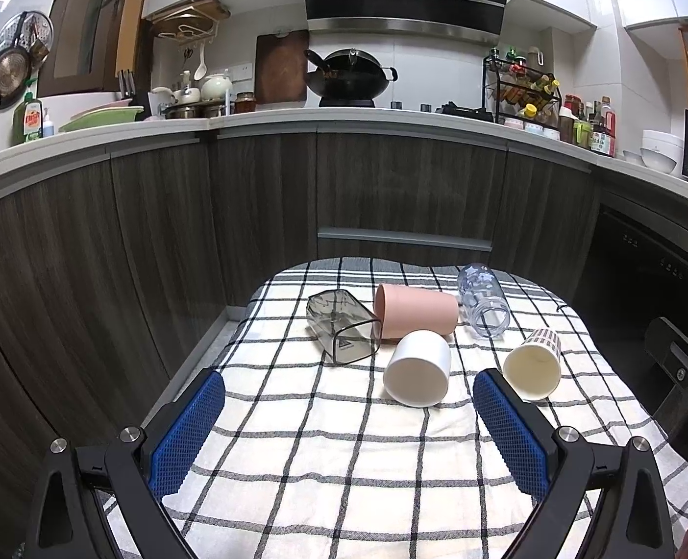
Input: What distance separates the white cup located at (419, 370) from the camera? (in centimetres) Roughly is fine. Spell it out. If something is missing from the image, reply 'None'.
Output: Twenty-eight centimetres
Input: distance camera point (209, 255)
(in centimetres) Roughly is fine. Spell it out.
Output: One hundred centimetres
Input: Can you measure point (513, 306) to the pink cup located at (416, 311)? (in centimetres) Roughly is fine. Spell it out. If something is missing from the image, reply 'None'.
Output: Twenty-four centimetres
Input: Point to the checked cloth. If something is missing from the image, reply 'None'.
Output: (333, 482)
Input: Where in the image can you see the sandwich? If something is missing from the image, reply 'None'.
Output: None
